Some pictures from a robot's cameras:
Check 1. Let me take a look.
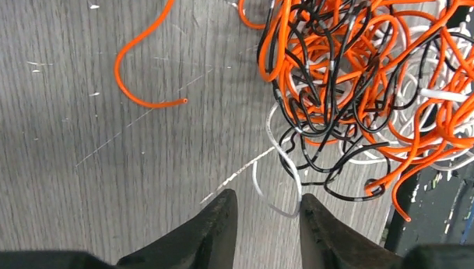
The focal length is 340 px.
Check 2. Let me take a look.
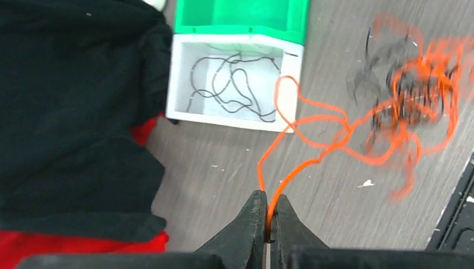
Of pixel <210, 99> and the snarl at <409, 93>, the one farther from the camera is pixel <210, 99>.
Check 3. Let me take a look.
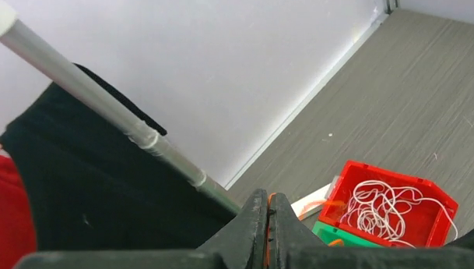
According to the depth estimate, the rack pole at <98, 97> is 30.0 centimeters from the camera.
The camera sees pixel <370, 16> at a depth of 84.1 centimeters.
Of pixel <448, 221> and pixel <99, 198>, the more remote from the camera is pixel <448, 221>.
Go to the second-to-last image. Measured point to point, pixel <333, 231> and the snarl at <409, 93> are 21.5 centimeters apart.
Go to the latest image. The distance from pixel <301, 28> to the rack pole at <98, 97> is 52.5 centimeters.
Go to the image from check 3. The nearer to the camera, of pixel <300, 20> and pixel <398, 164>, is pixel <398, 164>.
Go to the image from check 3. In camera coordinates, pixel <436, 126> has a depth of 60.2 centimeters.
